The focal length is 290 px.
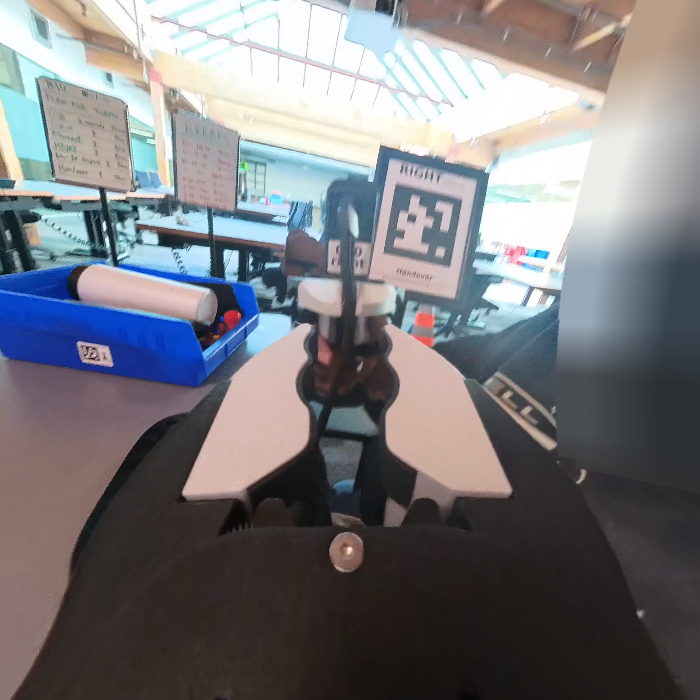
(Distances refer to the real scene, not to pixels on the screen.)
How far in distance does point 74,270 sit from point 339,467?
951 mm

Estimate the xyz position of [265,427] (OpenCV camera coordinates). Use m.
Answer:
(-0.022, 0.020, 0.077)

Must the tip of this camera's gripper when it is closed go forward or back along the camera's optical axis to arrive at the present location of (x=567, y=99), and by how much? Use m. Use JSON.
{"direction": "forward", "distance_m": 4.066}

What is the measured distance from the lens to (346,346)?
0.501ft

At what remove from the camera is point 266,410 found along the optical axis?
0.082 metres

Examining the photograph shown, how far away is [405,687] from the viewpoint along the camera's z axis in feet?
0.121

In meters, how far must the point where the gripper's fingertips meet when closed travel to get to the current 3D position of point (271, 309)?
2.482

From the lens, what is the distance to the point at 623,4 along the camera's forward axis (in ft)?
9.511

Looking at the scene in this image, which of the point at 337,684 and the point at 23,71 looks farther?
the point at 23,71

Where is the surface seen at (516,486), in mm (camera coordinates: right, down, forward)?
(36, 29, 63)

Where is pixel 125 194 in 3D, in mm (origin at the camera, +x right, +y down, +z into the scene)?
(-2649, -1833, 3461)

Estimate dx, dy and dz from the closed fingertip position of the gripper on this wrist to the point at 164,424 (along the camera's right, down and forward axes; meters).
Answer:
(-0.195, 0.088, 0.165)

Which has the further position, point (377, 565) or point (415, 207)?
point (415, 207)

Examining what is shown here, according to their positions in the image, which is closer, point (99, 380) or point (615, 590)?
point (615, 590)

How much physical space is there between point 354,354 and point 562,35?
5.338 metres

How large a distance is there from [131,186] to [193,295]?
1.154 meters

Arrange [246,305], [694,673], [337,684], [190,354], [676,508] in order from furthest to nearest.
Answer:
1. [246,305]
2. [190,354]
3. [676,508]
4. [694,673]
5. [337,684]

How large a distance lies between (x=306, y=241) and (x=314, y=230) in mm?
2981

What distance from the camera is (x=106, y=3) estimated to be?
3.995 m

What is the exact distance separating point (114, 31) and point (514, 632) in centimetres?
765.4

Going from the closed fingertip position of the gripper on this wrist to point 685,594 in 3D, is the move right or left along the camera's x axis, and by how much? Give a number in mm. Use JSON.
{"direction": "right", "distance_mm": 168}

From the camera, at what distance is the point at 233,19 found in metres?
4.288

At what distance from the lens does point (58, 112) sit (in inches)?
41.20

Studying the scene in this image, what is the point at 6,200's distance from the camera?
1.982 m

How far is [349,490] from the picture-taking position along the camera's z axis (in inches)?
12.97

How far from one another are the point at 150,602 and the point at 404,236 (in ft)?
2.163

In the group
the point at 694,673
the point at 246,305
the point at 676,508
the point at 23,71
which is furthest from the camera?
the point at 23,71
